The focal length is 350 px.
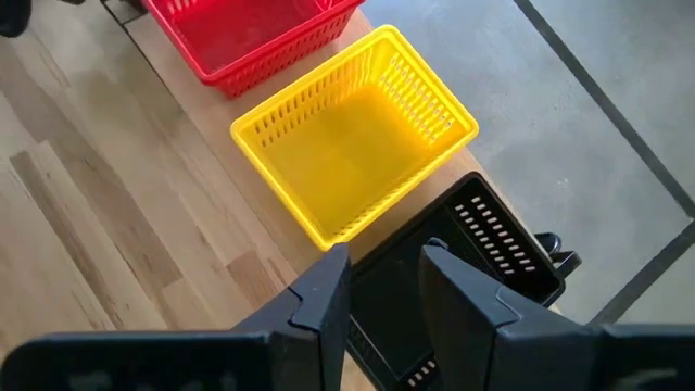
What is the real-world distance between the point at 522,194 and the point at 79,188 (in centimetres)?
139.0

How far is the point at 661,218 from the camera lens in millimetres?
1475

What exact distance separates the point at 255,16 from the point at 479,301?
0.355 metres

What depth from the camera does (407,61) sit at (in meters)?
0.283

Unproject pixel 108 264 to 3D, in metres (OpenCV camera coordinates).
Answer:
(-0.284, 0.079, 0.405)

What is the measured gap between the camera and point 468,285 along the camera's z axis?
0.076 metres

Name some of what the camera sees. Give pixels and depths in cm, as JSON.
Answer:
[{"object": "yellow basket", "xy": [353, 147], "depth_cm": 31.1}, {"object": "black basket", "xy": [494, 235], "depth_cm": 28.7}, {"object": "red basket", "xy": [244, 32], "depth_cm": 33.4}]

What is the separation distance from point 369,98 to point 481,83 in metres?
1.325

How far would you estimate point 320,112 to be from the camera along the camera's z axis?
309 mm

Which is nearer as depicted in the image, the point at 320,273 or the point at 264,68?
the point at 320,273

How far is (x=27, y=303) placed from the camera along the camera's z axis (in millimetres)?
384

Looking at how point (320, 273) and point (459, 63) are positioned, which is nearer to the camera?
point (320, 273)

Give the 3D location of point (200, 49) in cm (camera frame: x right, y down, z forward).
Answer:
(-14.1, -13.7, 32.4)

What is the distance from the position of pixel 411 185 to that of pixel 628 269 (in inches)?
62.29

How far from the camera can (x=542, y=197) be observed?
1397mm

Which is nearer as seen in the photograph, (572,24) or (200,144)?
(200,144)

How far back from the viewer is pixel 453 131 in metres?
0.288

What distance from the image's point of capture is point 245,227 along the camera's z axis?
1.442 feet
